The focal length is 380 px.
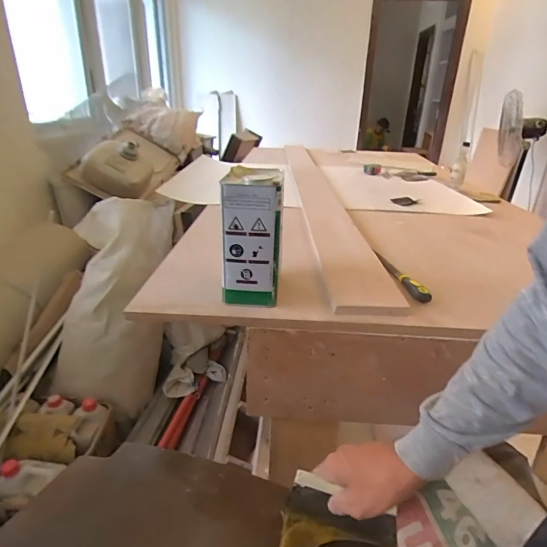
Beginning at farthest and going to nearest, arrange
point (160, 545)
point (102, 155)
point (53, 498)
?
point (102, 155)
point (53, 498)
point (160, 545)

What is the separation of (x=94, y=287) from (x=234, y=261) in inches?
34.18

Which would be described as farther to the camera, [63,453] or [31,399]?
[31,399]

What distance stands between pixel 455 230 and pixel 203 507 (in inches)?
42.77

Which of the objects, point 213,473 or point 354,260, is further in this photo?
point 354,260

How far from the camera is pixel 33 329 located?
135.8 cm

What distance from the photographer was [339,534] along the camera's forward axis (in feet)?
1.630

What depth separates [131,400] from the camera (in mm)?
1423

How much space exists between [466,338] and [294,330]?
0.303m

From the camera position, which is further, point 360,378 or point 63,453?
point 63,453

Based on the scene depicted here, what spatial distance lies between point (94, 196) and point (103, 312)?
3.351 feet

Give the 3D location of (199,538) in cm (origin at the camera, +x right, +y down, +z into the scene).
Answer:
(-9.5, 33.8, 48.3)

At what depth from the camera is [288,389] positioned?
29.26 inches

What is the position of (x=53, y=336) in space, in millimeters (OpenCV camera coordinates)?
(-825, 238, 1423)

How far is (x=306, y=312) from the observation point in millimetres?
697

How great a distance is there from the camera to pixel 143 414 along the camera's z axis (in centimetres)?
143.4

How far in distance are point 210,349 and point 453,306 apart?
1.124 meters

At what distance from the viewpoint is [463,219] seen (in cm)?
128.6

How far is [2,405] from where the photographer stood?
1.234 meters

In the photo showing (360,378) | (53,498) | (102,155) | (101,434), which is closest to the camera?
(53,498)

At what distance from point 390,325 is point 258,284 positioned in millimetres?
249

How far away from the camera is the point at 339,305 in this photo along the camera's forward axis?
69.5cm

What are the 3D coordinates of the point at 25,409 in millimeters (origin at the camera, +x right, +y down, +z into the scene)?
(-820, 450, 1253)
